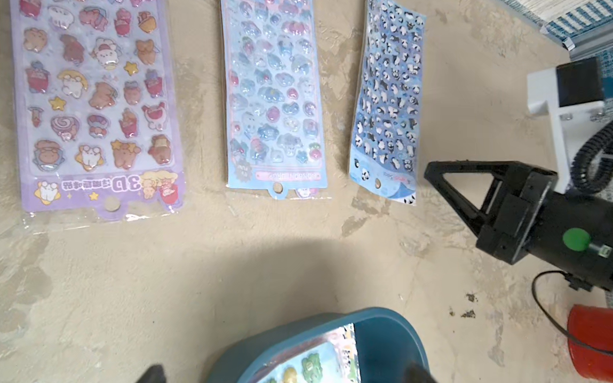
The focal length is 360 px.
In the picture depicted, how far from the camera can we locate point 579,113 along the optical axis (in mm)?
271

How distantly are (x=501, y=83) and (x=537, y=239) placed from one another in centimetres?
30.3

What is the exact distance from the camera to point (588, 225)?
0.876 ft

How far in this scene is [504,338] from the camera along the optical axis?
1.434 ft

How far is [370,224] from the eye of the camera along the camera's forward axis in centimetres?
34.2

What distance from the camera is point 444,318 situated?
38.3 centimetres

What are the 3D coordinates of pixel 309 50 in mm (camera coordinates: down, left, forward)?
(-120, -2, 320)

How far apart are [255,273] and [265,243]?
0.022m

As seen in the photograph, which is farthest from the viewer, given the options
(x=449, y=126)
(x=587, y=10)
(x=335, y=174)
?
(x=587, y=10)

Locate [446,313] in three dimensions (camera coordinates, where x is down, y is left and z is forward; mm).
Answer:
(118, -143, 386)

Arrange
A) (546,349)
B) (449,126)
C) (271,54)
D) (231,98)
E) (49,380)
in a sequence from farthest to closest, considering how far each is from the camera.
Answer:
1. (546,349)
2. (449,126)
3. (271,54)
4. (231,98)
5. (49,380)

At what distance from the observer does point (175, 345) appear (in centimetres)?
23.5

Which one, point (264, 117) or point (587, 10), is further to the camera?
point (587, 10)

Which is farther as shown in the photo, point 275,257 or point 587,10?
point 587,10

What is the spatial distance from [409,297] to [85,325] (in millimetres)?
275

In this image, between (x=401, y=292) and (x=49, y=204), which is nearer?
(x=49, y=204)

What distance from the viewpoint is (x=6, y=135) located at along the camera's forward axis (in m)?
0.196

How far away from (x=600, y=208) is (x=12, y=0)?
0.409 meters

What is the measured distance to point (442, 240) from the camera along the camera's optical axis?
397 mm

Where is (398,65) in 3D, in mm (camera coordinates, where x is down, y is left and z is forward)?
(-129, -97, 388)

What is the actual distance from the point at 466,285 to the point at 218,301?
0.286m

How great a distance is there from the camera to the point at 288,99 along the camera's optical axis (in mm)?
303

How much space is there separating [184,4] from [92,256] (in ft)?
0.603
